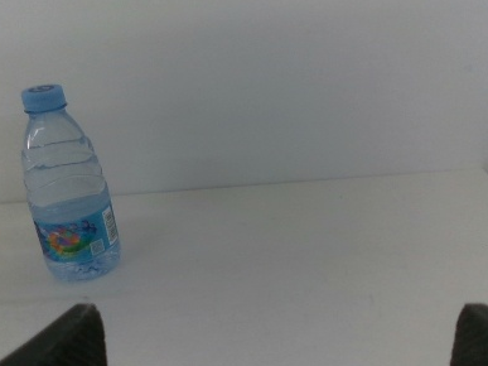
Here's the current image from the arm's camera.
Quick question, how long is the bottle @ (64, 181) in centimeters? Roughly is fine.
~17cm
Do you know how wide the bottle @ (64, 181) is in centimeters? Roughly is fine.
~6cm
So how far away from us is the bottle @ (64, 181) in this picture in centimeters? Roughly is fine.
~47cm
